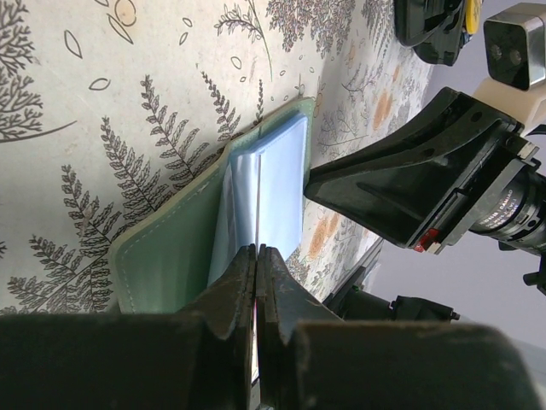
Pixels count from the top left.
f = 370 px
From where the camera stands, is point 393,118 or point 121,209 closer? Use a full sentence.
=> Looking at point 393,118 and point 121,209, the camera sits closer to point 121,209.
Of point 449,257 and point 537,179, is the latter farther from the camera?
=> no
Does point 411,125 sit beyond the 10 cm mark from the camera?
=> yes
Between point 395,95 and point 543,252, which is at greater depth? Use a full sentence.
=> Ranking point 395,95 and point 543,252 by depth, the farther comes out as point 395,95.
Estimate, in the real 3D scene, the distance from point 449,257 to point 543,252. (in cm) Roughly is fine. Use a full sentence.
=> The distance of point 449,257 from point 543,252 is about 53 cm.
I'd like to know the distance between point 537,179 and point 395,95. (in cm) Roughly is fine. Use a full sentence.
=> distance from point 537,179 to point 395,95 is roughly 25 cm
